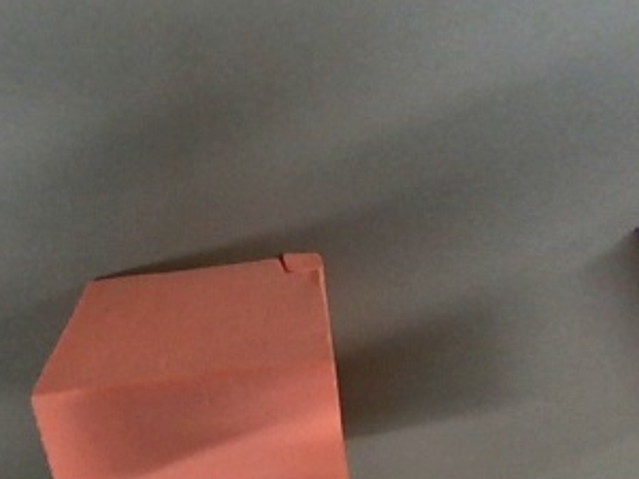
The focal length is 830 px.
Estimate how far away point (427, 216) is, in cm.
21.0
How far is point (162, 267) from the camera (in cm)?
21.6
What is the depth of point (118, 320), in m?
0.19
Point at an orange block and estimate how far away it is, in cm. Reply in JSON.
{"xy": [188, 416], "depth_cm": 16.6}
